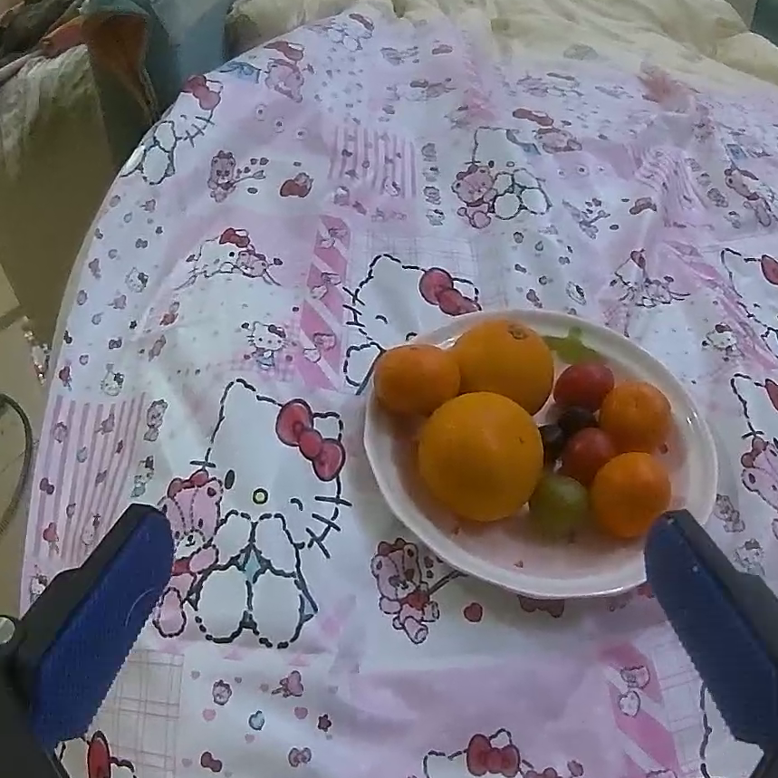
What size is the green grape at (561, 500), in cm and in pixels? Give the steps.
Actual span ≈ 3.1 cm
Endpoints: (545, 534), (572, 479)
Apparent span = √((572 − 545)² + (534 − 479)²) = 61 px
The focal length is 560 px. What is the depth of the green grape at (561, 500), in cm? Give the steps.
Distance from the camera = focal length × actual span ÷ apparent span = 560 × 3.1 ÷ 61 = 28.5 cm
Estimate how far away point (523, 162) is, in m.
0.478
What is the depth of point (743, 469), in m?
0.286
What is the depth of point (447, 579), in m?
0.252
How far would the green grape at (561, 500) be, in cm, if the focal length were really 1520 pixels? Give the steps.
Distance from the camera = focal length × actual span ÷ apparent span = 1520 × 3.1 ÷ 61 = 77.2 cm
